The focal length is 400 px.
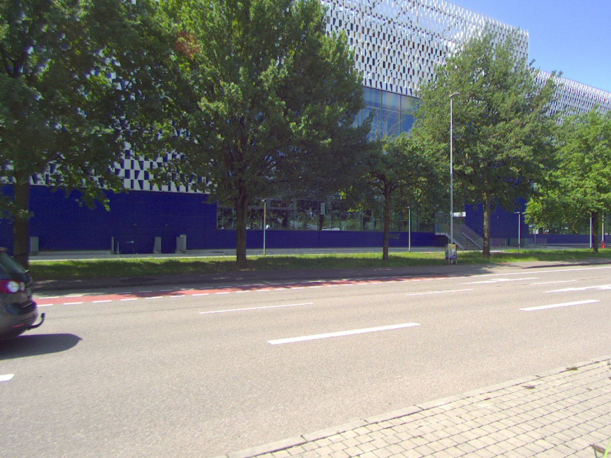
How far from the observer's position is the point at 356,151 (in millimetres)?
22051

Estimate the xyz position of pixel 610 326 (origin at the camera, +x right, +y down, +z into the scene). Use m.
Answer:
(5.13, 1.57, 6.53)

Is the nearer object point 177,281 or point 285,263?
point 177,281

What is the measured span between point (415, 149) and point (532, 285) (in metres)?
14.1

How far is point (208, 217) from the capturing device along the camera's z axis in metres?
35.6

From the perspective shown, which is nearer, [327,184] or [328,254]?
[327,184]

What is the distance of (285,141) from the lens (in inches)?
770

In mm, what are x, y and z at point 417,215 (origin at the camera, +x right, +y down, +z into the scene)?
(16433, -1902, 58052)

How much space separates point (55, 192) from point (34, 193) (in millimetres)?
1328

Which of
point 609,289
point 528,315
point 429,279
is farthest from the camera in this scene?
point 429,279

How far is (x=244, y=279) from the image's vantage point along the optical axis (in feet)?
54.9

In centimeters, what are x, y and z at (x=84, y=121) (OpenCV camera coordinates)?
(-797, -371, 1462)

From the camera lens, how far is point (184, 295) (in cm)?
1167

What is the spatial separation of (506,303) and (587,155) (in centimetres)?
4121

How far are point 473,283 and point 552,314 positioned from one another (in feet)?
20.4

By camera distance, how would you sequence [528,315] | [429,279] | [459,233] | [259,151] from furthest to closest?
1. [459,233]
2. [259,151]
3. [429,279]
4. [528,315]

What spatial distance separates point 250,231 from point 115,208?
11377 millimetres

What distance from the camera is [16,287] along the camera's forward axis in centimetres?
571

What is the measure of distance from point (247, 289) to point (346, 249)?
74.9 ft

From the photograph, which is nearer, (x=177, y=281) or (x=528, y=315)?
(x=528, y=315)

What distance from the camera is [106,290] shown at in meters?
13.2

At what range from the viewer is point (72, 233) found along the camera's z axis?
101ft

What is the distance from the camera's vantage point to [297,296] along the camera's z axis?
1113cm
